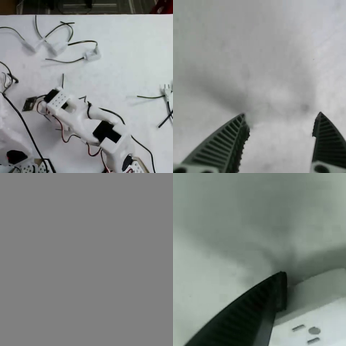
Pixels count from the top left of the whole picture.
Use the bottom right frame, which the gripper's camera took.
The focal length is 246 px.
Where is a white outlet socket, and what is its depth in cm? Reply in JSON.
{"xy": [324, 310], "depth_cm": 11.7}
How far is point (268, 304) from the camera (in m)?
0.106
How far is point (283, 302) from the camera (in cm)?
12.0
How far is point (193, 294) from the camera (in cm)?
14.9
